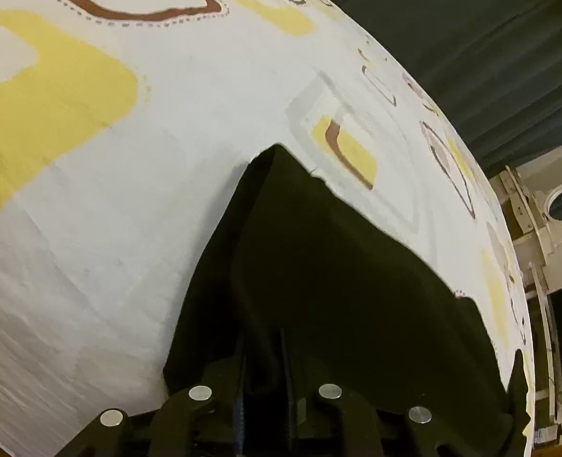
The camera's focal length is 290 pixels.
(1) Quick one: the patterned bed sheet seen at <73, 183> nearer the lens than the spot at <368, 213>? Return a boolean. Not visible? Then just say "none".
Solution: True
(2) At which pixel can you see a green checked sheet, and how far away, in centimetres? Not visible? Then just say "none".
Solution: none
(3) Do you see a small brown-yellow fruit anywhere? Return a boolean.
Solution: False
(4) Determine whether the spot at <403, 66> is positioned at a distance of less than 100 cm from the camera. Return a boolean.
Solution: False
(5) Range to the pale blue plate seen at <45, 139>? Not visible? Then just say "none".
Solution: none
